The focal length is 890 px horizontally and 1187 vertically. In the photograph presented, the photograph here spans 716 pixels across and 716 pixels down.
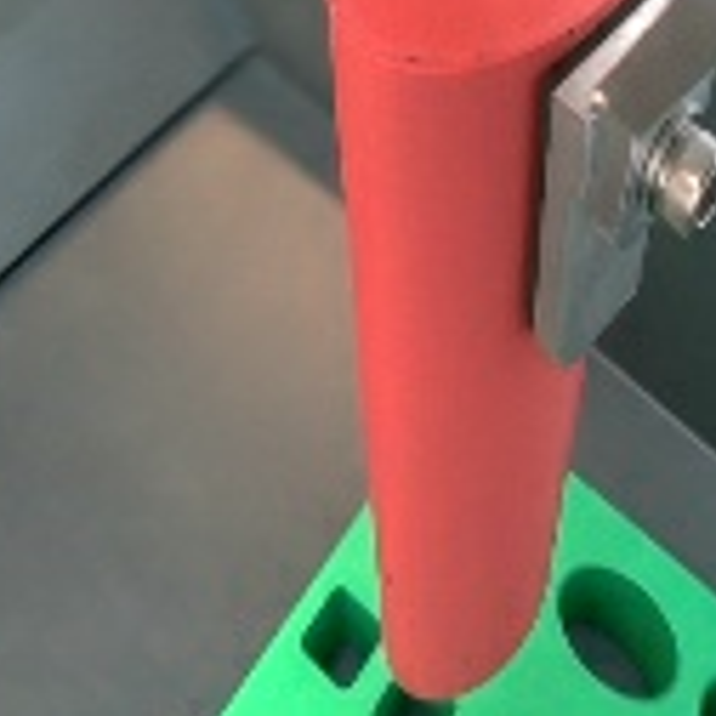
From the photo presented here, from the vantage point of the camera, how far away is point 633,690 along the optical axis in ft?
1.318

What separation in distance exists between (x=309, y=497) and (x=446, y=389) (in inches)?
12.30

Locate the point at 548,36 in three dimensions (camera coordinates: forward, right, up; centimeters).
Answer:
(11.3, 2.5, 3.1)

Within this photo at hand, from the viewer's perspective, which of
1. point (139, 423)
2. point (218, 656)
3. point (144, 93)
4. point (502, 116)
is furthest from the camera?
point (144, 93)

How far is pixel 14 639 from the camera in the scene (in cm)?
43.5

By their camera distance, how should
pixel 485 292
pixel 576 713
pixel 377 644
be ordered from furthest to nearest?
pixel 377 644 > pixel 576 713 > pixel 485 292

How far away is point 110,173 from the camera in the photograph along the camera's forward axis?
0.558m

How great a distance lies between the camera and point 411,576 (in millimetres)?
194

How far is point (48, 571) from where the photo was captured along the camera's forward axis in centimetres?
45.0

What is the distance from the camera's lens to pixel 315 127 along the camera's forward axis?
571 mm

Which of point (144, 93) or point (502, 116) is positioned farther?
point (144, 93)

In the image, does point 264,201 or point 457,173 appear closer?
point 457,173

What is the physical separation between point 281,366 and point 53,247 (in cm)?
15.2

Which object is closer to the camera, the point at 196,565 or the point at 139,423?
the point at 196,565

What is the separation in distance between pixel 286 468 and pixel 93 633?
11.0cm

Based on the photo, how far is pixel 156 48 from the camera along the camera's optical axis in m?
0.570

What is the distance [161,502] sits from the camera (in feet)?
1.517

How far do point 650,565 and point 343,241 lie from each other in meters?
0.237

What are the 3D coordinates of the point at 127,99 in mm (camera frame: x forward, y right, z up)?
(561, -140, 119)

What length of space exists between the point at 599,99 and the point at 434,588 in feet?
0.351

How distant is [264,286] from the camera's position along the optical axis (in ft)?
1.701

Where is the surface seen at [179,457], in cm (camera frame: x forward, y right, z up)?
(47.3, -9.2, -3.9)

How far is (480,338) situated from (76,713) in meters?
0.335
